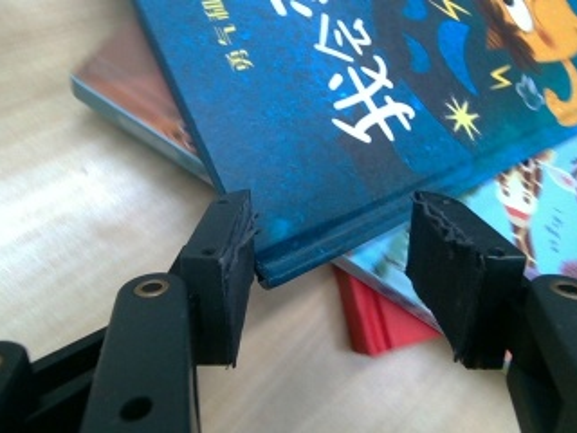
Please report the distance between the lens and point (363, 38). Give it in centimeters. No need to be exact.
15
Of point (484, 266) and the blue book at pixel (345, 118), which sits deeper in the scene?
blue book at pixel (345, 118)
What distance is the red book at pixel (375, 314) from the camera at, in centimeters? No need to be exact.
14
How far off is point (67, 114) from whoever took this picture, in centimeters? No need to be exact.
13
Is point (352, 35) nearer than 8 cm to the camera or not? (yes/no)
No
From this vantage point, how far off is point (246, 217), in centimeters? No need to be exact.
9
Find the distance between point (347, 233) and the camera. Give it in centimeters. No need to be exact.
11
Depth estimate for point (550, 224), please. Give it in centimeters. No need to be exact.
17
